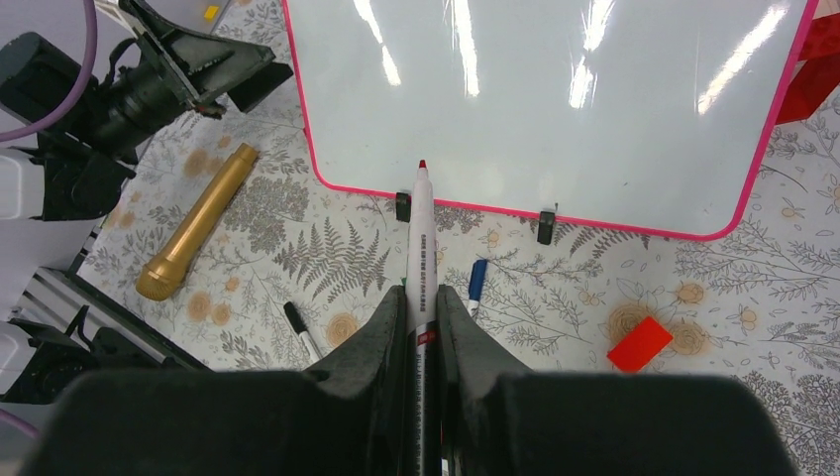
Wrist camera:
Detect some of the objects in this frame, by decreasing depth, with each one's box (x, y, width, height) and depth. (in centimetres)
- gold microphone: [136, 144, 122, 157]; 53.3 cm
- blue capped marker: [467, 259, 20, 59]; 43.1 cm
- red block: [607, 316, 66, 57]; 36.0 cm
- red block: [776, 55, 64, 69]; 34.8 cm
- whiteboard with pink frame: [282, 0, 535, 240]; 33.1 cm

